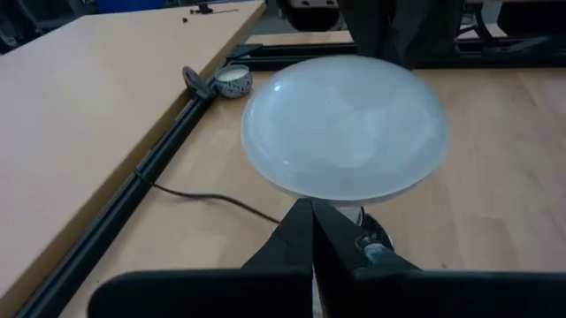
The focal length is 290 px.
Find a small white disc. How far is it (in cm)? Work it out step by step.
Location: (345, 128)
Endpoints: (243, 114), (447, 143)
Size in pixels = sqrt((447 - 243)^2 + (143 - 114)^2) = 206 px
Actual size ≈ 9.8 cm
Depth = focal length * actual size / size in pixels = 290 * 9.8 / 206 = 13.8 cm
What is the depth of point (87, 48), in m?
0.76
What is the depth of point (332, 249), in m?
0.07
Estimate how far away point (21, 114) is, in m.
0.53
